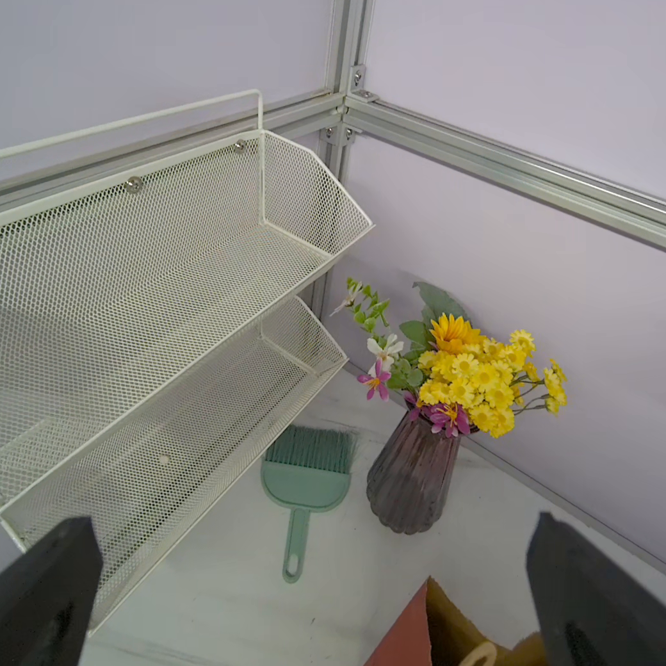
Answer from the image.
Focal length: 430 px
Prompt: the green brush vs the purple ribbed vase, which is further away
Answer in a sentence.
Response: Between the green brush and the purple ribbed vase, the one lying at greater depth is the green brush.

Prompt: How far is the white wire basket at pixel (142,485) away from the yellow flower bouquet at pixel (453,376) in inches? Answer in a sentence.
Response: Between the white wire basket at pixel (142,485) and the yellow flower bouquet at pixel (453,376), the distance is 13 inches.

